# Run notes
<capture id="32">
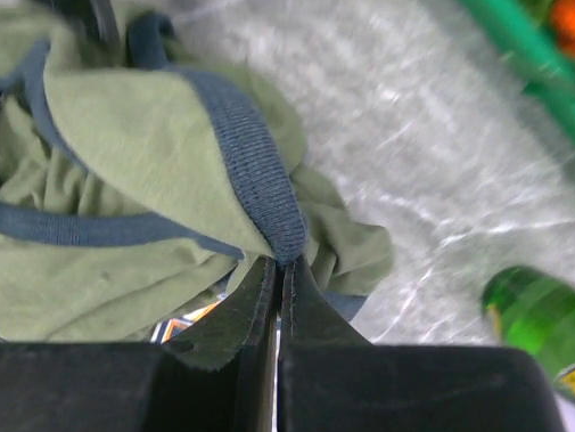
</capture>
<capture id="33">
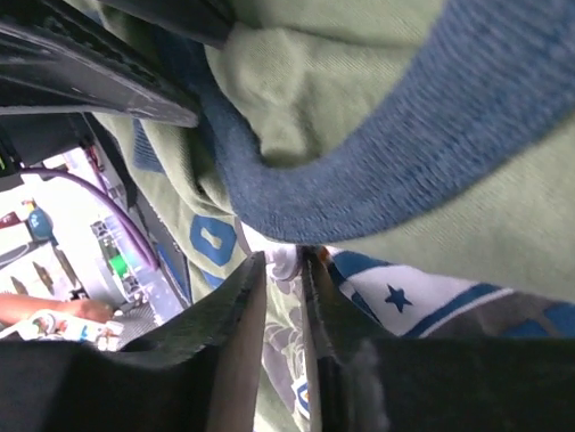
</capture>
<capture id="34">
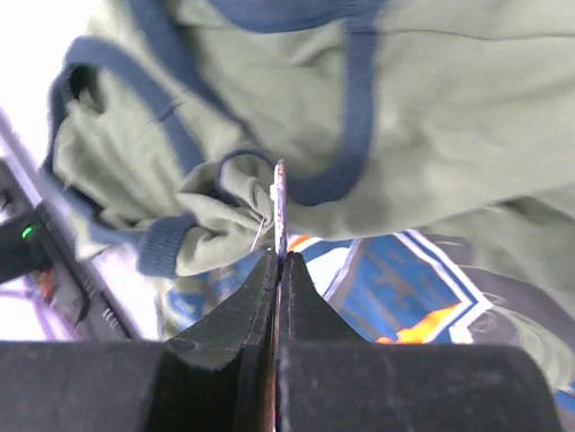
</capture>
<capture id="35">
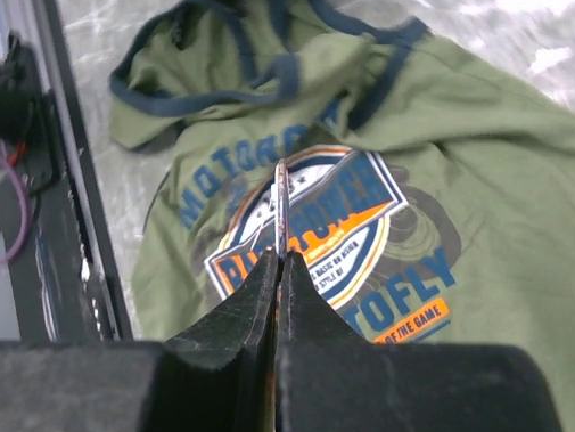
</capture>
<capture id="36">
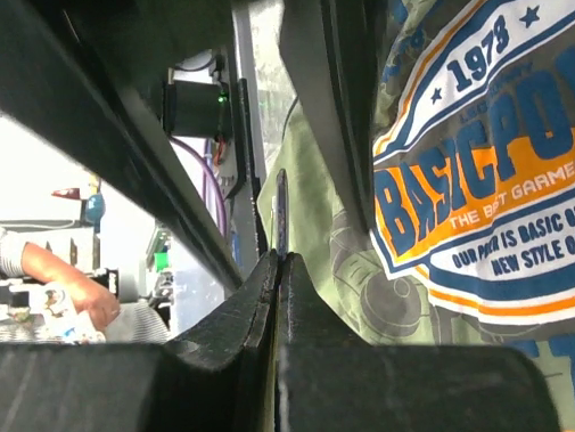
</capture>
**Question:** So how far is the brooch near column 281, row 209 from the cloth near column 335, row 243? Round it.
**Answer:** 10 cm

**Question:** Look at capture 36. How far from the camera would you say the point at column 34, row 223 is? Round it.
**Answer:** 229 cm

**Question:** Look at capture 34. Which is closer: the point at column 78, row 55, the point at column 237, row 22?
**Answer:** The point at column 237, row 22

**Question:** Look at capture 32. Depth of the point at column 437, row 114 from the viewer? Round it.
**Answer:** 31 cm

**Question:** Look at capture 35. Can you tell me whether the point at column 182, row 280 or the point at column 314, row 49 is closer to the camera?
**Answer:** The point at column 314, row 49

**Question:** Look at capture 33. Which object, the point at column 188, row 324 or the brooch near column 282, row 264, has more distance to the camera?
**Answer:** The brooch near column 282, row 264

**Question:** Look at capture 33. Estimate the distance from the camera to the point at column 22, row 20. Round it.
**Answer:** 8 cm

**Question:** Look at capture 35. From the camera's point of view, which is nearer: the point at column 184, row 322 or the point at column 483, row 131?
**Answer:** The point at column 483, row 131

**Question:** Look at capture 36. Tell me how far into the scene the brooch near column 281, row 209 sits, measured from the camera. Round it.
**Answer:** 15 cm

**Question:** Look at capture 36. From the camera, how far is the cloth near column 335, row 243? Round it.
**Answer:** 24 cm

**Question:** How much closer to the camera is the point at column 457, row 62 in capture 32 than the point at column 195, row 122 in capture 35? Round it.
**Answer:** 11 cm

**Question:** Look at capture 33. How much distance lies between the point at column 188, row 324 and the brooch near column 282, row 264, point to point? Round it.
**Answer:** 6 cm

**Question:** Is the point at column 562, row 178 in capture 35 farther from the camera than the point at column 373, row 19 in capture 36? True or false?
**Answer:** True

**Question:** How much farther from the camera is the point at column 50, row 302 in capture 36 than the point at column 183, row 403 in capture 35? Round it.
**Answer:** 99 cm

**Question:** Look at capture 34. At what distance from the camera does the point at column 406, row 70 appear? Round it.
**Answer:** 15 cm

